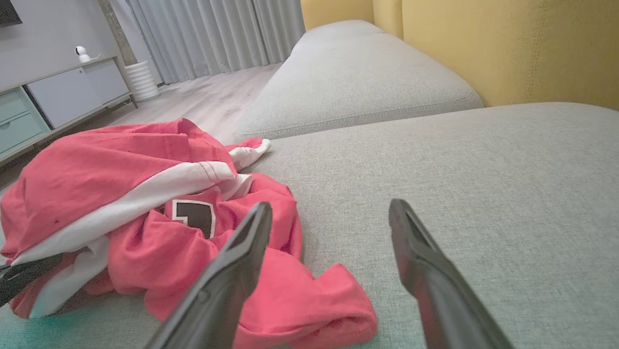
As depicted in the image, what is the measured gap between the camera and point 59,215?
0.611 ft

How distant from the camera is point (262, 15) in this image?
339.8 centimetres

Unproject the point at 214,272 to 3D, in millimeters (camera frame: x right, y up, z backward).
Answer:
(-25, -26, -77)

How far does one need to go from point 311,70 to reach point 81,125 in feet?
8.481

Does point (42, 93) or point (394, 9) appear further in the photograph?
point (42, 93)

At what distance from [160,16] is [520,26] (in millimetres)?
3982

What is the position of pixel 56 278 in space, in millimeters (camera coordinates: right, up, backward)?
(-170, -70, -194)

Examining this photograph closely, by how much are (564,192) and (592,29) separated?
0.392 m

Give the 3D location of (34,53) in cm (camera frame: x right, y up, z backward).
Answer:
(-216.0, 95.2, -232.7)

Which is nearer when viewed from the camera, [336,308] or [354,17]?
[336,308]

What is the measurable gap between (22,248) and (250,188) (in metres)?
0.152

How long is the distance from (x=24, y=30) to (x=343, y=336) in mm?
3292

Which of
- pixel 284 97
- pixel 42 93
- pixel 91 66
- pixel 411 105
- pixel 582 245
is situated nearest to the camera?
pixel 582 245

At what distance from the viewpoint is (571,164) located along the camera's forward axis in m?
0.244

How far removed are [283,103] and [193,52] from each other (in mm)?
3533

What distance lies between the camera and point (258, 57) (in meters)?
3.634

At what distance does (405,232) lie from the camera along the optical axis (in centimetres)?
8.6

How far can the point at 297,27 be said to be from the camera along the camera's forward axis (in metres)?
3.429

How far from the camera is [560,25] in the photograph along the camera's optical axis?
427 mm

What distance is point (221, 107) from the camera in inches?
88.52

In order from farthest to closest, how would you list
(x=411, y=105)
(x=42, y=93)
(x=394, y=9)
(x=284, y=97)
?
(x=42, y=93) → (x=394, y=9) → (x=284, y=97) → (x=411, y=105)

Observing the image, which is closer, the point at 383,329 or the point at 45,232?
the point at 383,329

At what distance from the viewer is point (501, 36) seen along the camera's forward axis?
20.50 inches
